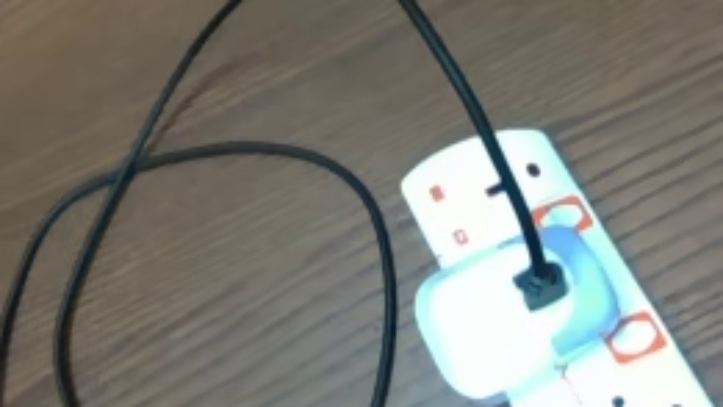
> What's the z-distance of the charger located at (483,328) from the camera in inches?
13.0
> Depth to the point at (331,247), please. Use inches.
16.6
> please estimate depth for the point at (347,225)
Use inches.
16.6
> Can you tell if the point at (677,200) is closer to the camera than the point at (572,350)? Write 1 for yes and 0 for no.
0
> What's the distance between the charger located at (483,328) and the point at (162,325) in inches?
6.8
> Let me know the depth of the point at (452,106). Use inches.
16.9
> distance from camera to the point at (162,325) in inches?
17.0
